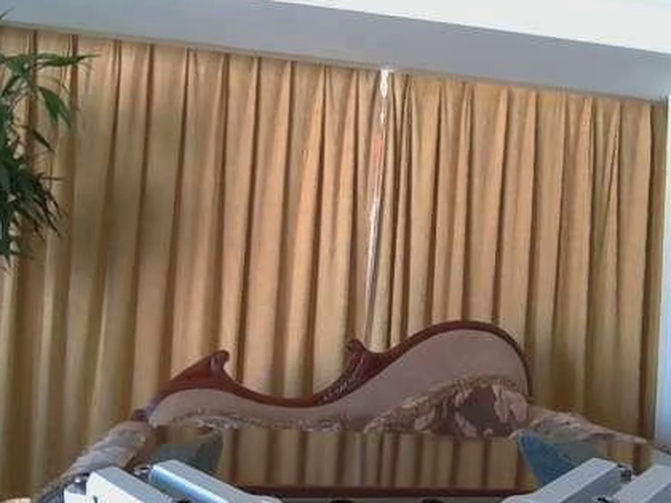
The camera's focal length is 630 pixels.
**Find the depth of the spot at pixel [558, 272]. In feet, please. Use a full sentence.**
The camera's distance to the spot at pixel [558, 272] comes out to 11.5 feet.

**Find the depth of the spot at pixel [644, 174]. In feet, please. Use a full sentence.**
The camera's distance to the spot at pixel [644, 174] comes out to 11.7 feet.

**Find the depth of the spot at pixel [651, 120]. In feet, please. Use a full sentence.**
The camera's distance to the spot at pixel [651, 120] comes out to 11.9 feet.

